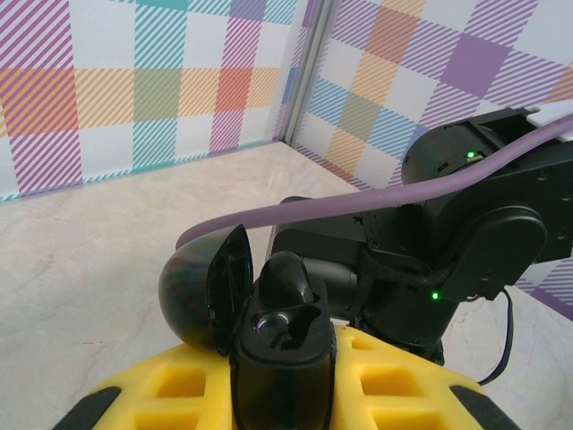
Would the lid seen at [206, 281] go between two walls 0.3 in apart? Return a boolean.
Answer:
False
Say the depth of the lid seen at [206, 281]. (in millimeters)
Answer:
70 mm.
